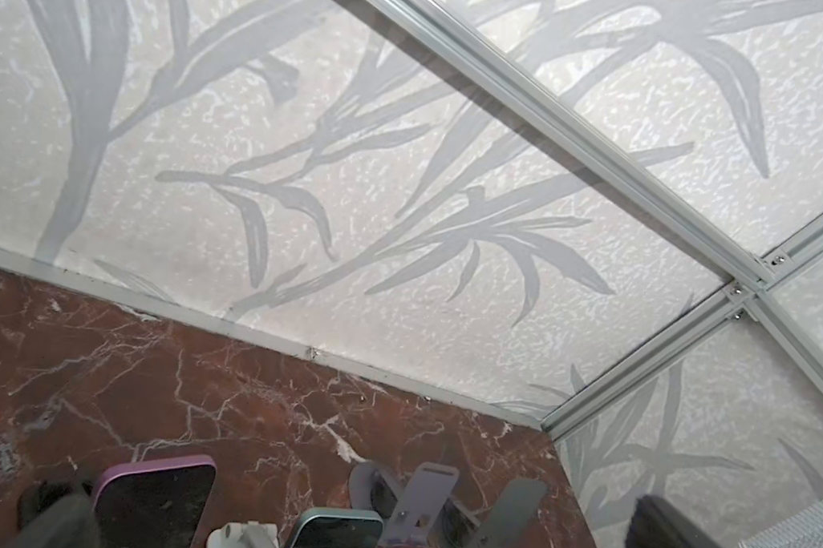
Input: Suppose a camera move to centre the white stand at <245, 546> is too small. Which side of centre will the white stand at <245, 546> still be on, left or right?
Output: left
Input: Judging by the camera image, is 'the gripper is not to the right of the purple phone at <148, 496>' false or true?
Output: false
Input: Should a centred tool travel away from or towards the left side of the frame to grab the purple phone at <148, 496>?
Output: towards
